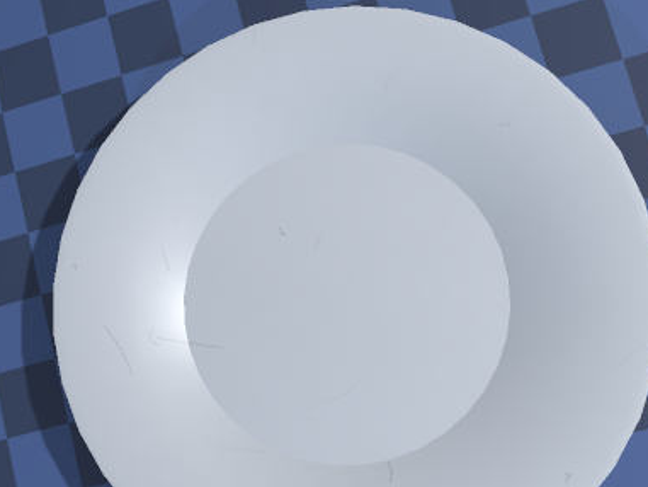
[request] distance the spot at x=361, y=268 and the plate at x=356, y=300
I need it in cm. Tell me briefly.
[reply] About 0.9 centimetres.
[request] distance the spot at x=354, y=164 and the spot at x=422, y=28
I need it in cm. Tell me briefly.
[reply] About 4.1 centimetres.
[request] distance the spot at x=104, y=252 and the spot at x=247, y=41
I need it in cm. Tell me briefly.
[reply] About 7.3 centimetres.
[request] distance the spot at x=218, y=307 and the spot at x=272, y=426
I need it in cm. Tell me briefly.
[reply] About 3.8 centimetres.
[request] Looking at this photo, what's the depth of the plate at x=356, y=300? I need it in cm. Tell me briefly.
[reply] Estimated at 25.8 centimetres.
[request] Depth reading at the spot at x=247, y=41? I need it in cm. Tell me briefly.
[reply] The depth is 26.2 centimetres.
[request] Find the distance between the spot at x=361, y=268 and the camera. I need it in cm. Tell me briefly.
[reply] Roughly 25.9 centimetres from the viewpoint.
